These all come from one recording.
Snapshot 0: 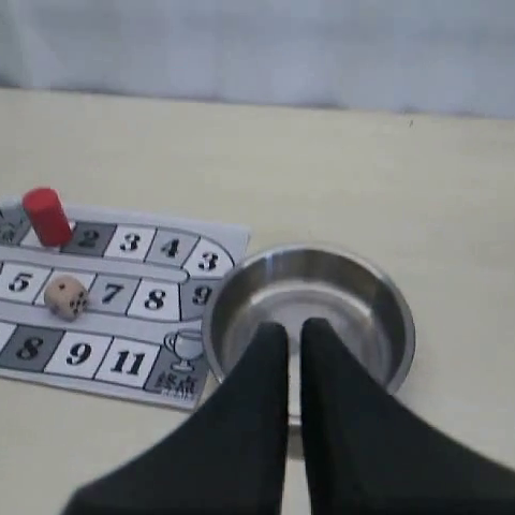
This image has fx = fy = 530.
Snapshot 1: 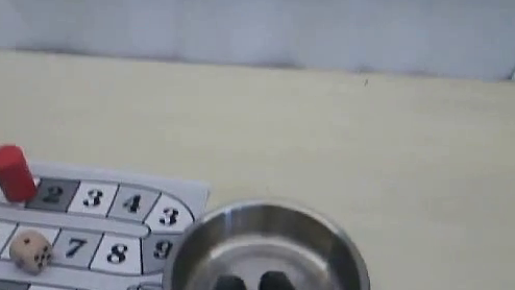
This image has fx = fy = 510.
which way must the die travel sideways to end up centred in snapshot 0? right
